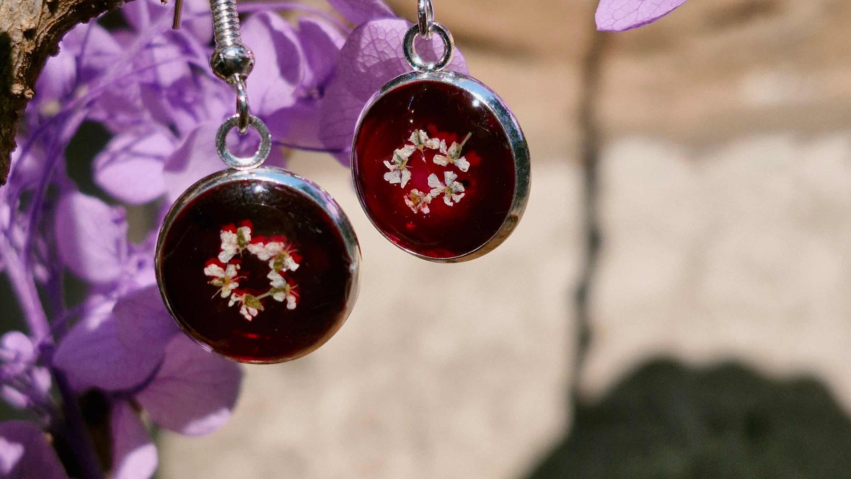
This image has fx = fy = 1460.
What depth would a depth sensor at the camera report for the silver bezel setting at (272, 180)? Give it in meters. 0.115
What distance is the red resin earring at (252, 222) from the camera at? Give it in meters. 0.115
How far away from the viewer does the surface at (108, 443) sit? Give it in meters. 0.135
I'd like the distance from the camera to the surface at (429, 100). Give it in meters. 0.116
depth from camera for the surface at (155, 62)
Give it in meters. 0.133
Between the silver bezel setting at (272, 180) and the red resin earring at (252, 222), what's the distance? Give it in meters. 0.004
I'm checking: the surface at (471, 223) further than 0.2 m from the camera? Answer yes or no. No
